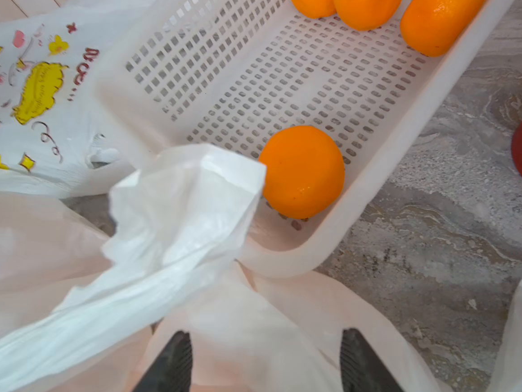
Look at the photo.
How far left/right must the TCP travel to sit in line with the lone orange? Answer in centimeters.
Right by 2.3 centimeters.

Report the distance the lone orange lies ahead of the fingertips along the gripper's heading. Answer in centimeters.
About 15.2 centimeters.

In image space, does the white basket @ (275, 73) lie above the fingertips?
Yes.

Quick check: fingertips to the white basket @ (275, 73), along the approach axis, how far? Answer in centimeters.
About 30.3 centimeters.

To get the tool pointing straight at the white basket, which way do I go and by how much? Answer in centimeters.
Right by 0.4 centimeters, then up by 3.0 centimeters.

